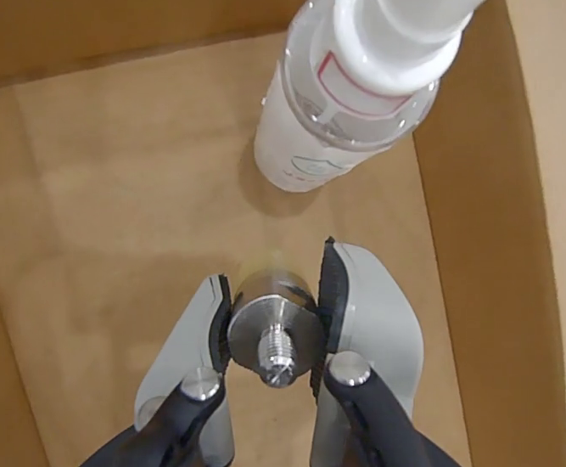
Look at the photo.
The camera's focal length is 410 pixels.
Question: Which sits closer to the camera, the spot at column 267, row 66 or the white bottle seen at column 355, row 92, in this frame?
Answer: white bottle seen at column 355, row 92

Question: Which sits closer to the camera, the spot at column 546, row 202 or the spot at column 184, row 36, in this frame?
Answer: spot at column 546, row 202

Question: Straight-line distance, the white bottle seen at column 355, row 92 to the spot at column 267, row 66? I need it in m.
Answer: 0.119

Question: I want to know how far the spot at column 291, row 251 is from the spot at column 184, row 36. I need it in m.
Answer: 0.105

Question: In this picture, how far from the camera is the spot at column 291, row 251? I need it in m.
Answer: 0.194

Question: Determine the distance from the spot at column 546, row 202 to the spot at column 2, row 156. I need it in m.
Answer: 0.217

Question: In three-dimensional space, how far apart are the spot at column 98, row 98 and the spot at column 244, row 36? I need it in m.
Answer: 0.070

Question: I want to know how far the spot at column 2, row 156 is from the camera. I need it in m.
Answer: 0.177

